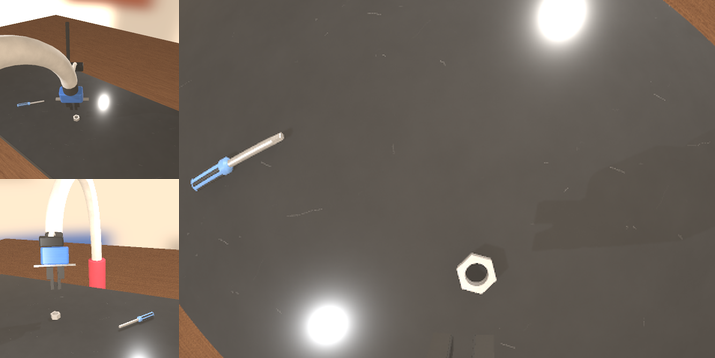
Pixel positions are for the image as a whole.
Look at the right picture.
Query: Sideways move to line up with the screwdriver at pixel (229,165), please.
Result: That's 8.8 inches to the left.
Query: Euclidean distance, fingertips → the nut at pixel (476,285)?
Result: I estimate 2.9 inches.
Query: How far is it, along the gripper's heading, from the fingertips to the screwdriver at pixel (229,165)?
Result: 3.3 inches ahead.
